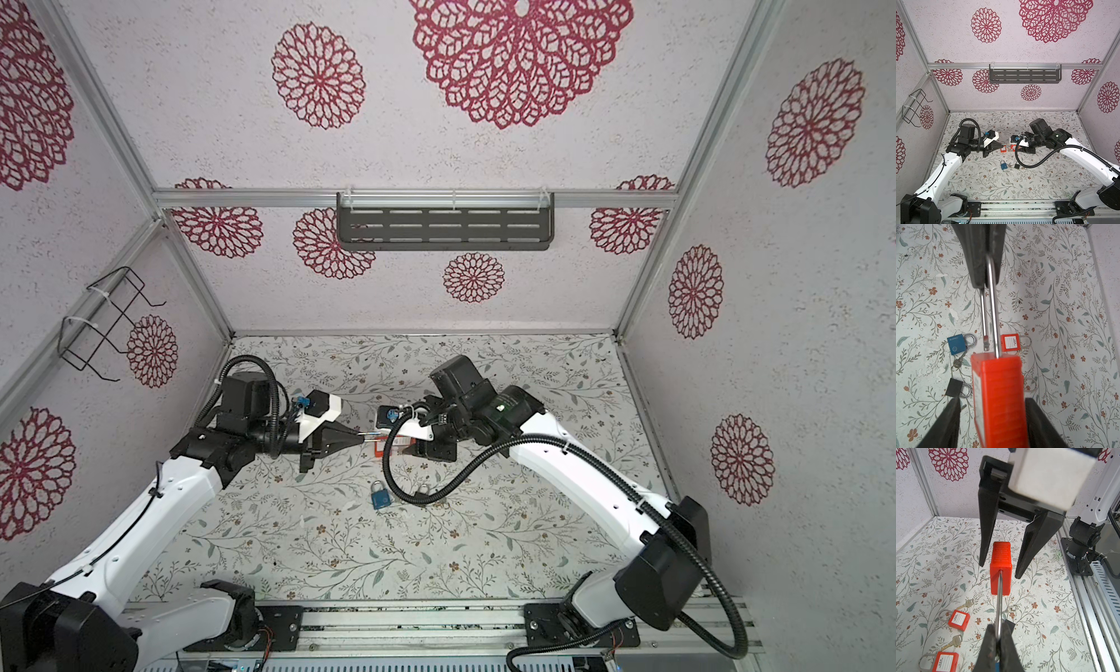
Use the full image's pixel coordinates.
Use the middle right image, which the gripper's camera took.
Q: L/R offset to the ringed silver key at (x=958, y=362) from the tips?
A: left by 7.3 cm
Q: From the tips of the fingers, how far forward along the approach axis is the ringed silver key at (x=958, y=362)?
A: 18.8 cm
